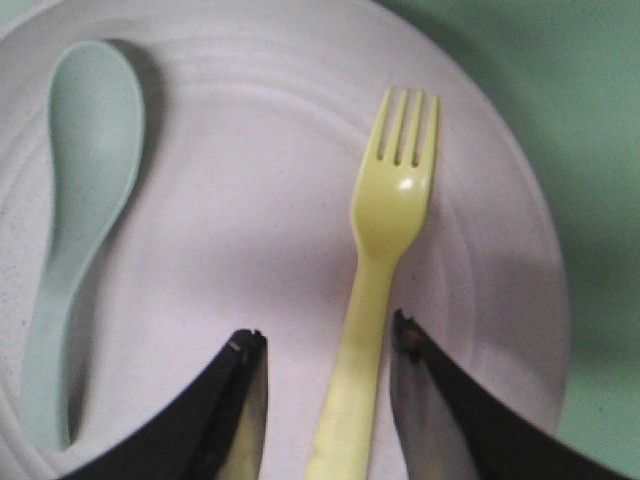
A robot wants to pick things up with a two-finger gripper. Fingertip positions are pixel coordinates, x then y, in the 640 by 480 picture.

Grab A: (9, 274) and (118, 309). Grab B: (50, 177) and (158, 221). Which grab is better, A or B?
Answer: A

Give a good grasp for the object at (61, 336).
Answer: [[16, 289], [106, 314]]

